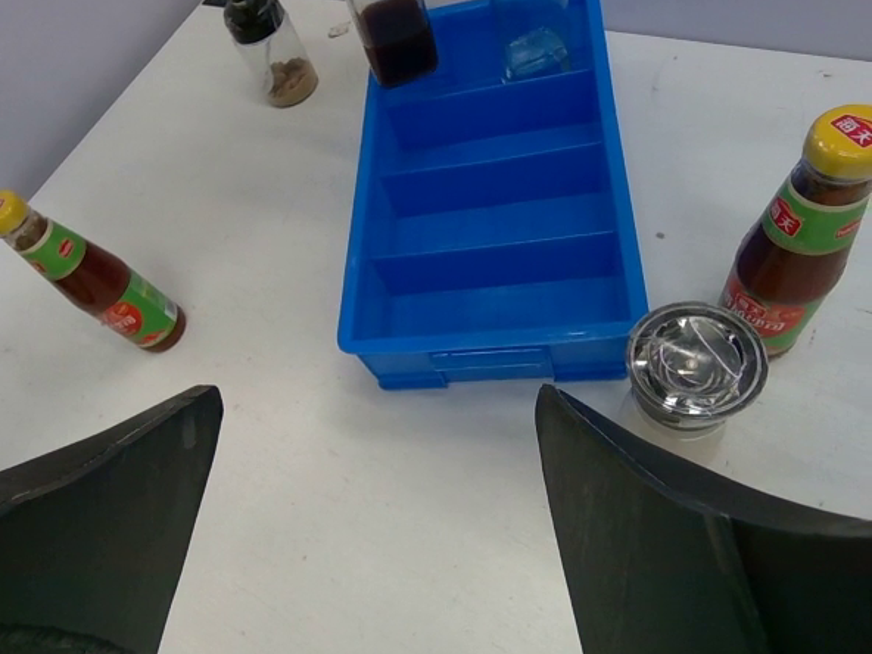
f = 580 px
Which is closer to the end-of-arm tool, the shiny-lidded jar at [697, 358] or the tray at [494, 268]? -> The shiny-lidded jar.
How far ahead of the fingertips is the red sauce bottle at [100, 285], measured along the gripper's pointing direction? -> 9.5 inches.
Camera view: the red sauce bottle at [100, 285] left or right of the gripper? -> Left.
